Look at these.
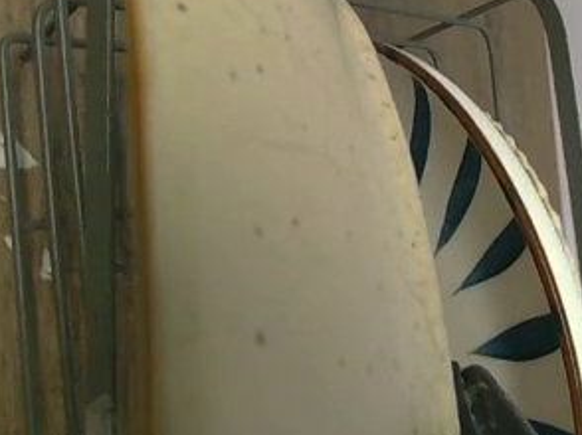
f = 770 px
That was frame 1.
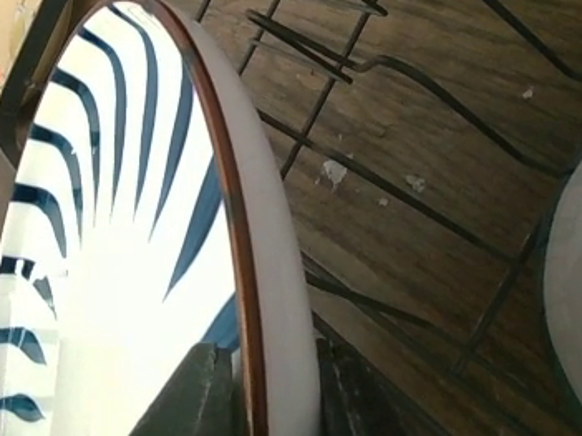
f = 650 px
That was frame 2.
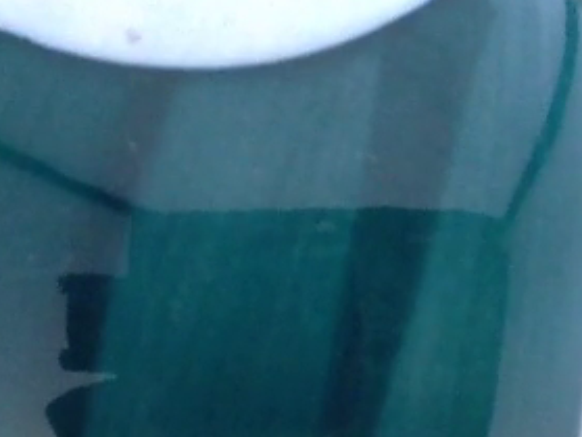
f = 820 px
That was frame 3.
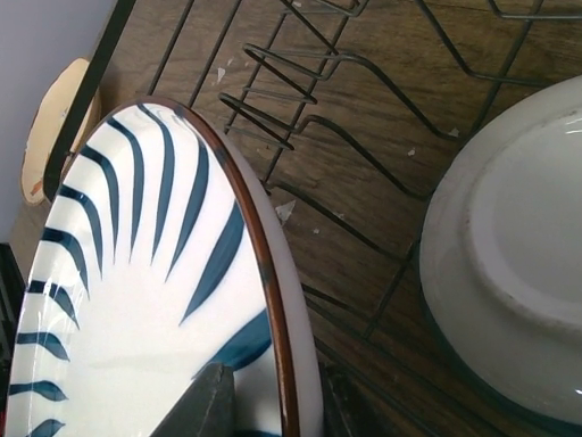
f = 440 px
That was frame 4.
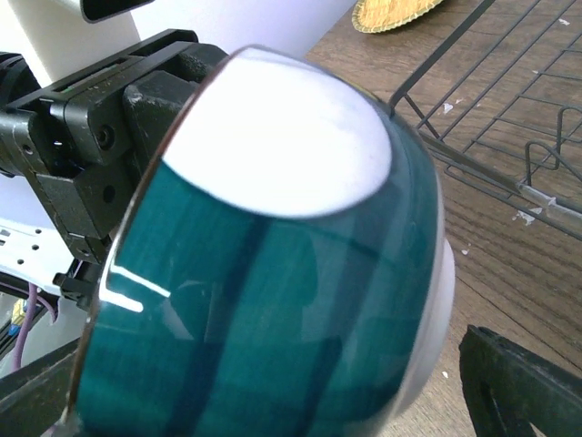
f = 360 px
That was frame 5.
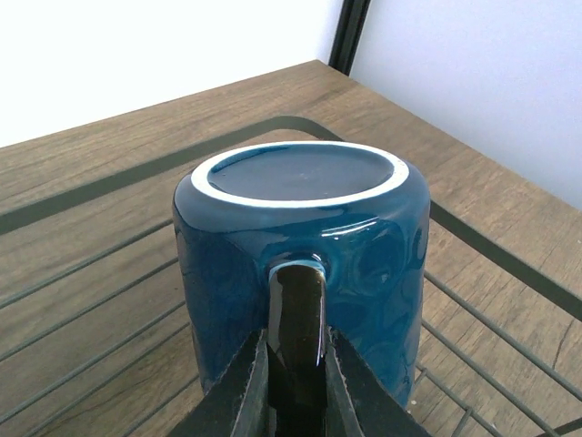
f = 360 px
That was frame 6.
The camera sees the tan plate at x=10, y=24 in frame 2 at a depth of 598 mm.
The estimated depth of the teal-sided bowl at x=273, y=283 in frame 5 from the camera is 53 mm.
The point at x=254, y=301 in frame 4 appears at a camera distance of 105 mm.
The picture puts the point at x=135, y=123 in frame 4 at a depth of 155 mm.
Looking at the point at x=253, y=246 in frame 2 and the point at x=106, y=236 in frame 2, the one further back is the point at x=106, y=236 in frame 2.
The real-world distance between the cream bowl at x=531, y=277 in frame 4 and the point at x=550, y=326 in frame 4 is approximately 12 mm.
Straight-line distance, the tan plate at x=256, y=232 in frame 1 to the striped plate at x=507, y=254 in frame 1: 124 mm.
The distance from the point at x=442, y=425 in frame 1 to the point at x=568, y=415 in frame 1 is 99 mm.
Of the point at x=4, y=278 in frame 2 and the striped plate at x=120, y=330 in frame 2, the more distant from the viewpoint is the point at x=4, y=278 in frame 2.
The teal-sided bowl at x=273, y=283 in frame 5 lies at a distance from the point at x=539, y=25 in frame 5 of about 487 mm.
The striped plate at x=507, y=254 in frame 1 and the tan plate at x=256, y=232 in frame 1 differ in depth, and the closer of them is the tan plate.
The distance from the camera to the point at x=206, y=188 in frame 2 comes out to 137 mm.
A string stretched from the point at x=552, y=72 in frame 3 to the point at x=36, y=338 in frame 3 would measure 42 mm.
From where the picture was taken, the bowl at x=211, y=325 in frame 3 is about 54 mm away.
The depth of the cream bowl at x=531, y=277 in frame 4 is 109 mm.
